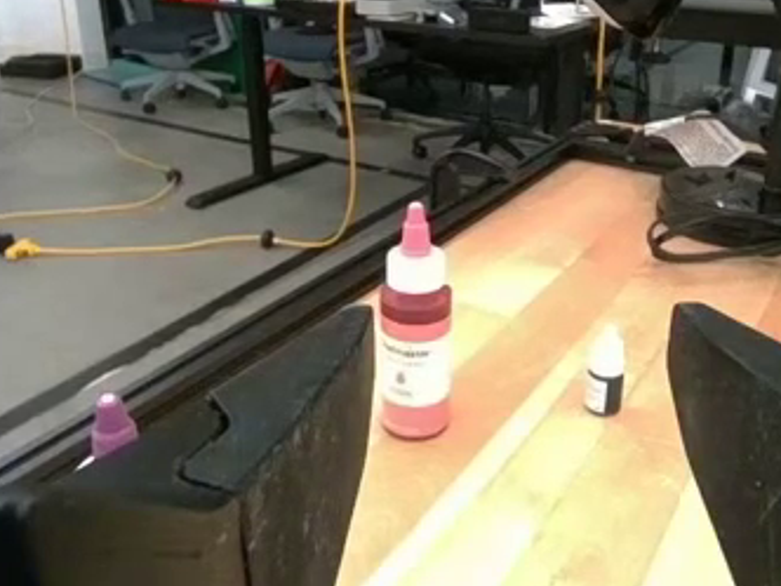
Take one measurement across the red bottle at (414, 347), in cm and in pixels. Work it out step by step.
Real span ≈ 11.8 cm
Endpoints: (414, 203), (414, 438)
Span in pixels = 438 − 203 = 235 px
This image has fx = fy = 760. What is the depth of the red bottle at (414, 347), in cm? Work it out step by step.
Depth = focal length × real span ÷ span in pixels = 760 × 11.8 ÷ 235 = 38.2 cm
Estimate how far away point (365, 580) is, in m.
0.30
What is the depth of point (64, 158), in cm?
341.2
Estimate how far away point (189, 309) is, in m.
2.17
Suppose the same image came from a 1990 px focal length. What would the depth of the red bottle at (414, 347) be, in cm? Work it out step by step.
Depth = focal length × real span ÷ span in pixels = 1990 × 11.8 ÷ 235 = 99.9 cm
